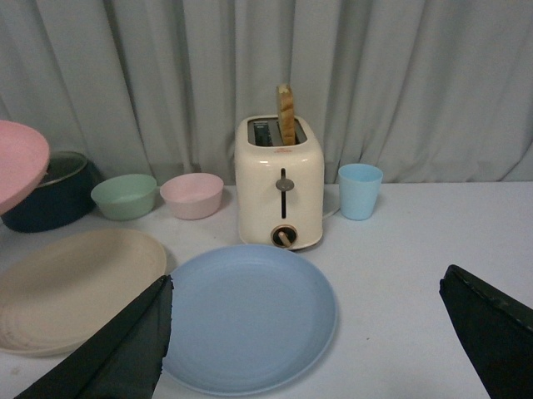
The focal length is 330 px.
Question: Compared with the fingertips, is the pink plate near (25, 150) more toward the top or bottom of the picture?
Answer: top

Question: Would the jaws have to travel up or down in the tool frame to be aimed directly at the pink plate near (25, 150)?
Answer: down

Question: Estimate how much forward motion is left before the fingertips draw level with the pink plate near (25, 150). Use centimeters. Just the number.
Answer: 31.3

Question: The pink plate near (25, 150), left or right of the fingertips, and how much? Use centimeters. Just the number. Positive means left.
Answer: 31.2

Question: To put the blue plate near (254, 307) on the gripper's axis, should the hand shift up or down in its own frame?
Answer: down

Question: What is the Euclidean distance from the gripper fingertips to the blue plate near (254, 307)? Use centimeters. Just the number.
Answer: 34.3

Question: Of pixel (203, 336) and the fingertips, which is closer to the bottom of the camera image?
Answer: pixel (203, 336)

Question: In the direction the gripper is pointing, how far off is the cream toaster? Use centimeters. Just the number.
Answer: 32.9

